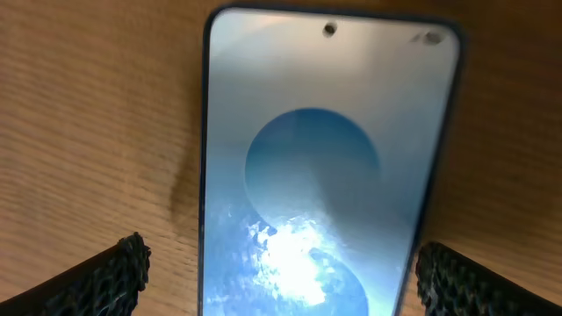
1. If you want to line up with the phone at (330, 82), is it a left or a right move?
Right for the phone at (330, 82).
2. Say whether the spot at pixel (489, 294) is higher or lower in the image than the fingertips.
In the image, the spot at pixel (489, 294) appears lower than the fingertips.
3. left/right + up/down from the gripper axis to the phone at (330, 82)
You'd move 1.6 cm to the right and 5.4 cm up.
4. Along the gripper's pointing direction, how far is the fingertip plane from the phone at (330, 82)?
About 2.1 cm.
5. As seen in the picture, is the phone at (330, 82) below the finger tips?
No.
